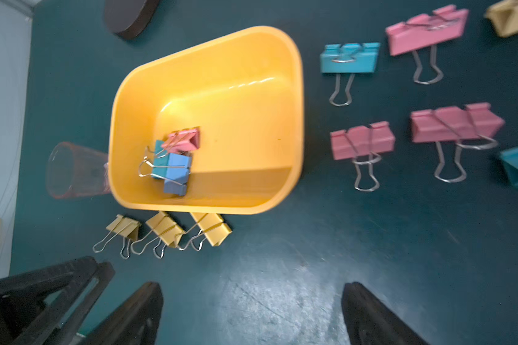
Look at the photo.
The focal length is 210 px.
Move the jaws to point at the pink clip at <426, 31>: how far each way in m? Just the number. Use signs: + is right and down. -> (0.161, -0.116)
Measured only along the gripper's pointing direction, how far away from the fingertips is the pink clip at <426, 31> in m? Just the number. -> 0.162
